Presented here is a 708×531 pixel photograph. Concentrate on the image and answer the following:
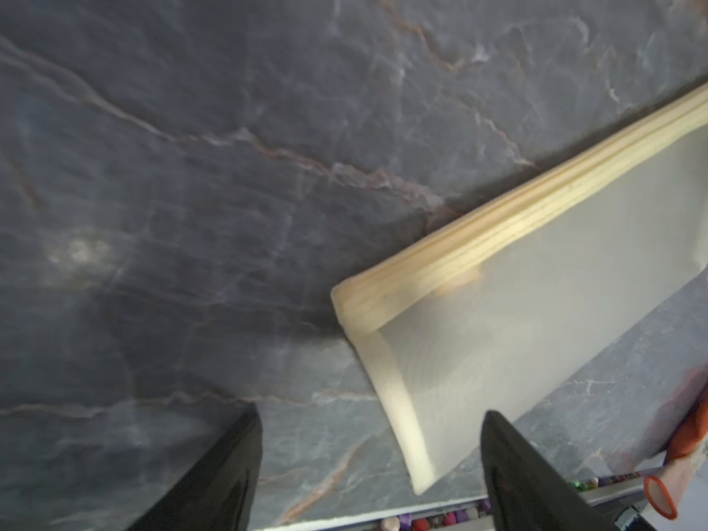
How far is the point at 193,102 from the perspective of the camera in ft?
0.203

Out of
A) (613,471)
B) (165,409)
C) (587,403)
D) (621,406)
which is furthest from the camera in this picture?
(613,471)

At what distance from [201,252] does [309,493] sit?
10.3cm

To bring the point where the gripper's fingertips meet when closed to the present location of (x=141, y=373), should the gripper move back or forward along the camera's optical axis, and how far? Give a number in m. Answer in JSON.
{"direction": "back", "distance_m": 0.018}

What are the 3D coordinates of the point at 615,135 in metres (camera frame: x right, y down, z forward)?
(0.106, -0.049, 0.118)

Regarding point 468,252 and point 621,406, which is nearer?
point 468,252

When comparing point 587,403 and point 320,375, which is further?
point 587,403

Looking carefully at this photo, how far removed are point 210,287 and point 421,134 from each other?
0.228 feet

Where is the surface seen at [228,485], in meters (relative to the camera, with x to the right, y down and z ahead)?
(-0.032, 0.052, 0.078)

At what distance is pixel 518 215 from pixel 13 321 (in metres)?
0.136

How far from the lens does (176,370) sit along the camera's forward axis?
0.265 ft

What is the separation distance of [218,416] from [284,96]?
0.281 ft

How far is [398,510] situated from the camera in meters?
0.159

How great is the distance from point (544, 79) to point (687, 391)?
434 millimetres

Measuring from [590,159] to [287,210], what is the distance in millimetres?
116

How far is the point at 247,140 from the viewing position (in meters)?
0.068

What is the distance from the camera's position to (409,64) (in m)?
0.077

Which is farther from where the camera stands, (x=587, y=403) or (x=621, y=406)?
(x=621, y=406)

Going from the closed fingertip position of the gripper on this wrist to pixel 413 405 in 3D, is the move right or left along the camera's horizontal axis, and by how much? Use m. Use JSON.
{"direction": "right", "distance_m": 0.023}

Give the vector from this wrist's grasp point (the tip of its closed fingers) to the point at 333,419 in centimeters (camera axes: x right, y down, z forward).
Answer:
(-1.0, 0.4, 1.6)

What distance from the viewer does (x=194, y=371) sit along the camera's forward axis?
0.083 meters

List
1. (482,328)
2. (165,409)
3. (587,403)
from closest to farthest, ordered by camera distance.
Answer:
(165,409)
(482,328)
(587,403)

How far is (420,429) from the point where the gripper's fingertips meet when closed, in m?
0.052

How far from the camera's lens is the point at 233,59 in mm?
62

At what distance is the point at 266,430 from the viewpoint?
0.101 meters

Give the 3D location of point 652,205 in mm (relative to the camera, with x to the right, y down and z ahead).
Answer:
(156, -29, 151)

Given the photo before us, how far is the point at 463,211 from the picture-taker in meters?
0.101
